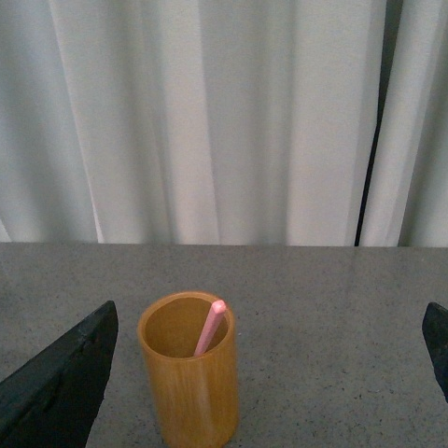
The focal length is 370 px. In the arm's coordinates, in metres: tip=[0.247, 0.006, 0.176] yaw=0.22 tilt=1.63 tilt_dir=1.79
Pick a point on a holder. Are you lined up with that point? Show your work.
Holder: pixel (190, 383)
Spot straight below the gripper: below the image
Offset right in the image ≈ -0.045 m
Offset up in the image ≈ 0.119 m
Image right, in the arm's axes = (cos(yaw), sin(yaw)) = (cos(0.22), sin(0.22)) = (0.976, 0.218)
Image up, in the arm's axes = (-sin(yaw), cos(yaw)) = (-0.218, 0.976)
Move = offset right × image right + offset up × image up = -0.045 × (0.976, 0.218) + 0.119 × (-0.218, 0.976) = (-0.070, 0.106) m
Target = tip + move = (0.247, 0.006) + (-0.070, 0.106) = (0.177, 0.112) m
Length of the move = √((-0.070)² + 0.106²) = 0.127 m
Lined up (within 0.02 m)? 0.127 ≥ 0.02, so no
